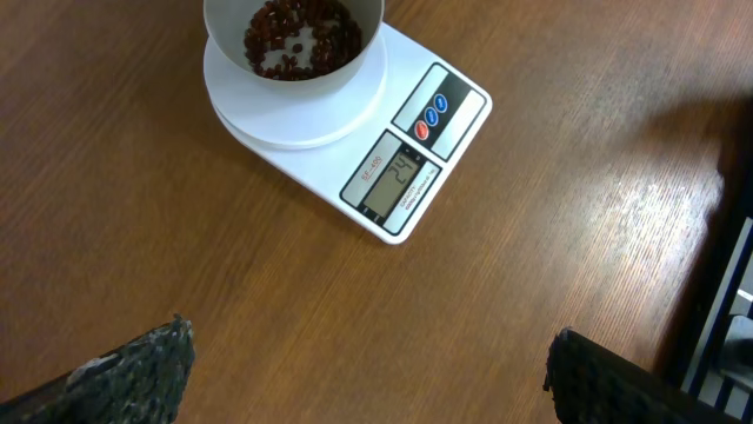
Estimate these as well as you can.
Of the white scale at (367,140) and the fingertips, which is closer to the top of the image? the white scale at (367,140)
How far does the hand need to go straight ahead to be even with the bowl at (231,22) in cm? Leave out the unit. 23.7
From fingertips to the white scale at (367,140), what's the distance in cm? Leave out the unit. 22.6
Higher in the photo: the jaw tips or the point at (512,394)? the jaw tips
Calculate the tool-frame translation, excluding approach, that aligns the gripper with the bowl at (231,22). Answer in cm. left 10.6 and up 7.5
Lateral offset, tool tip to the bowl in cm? left 10.6
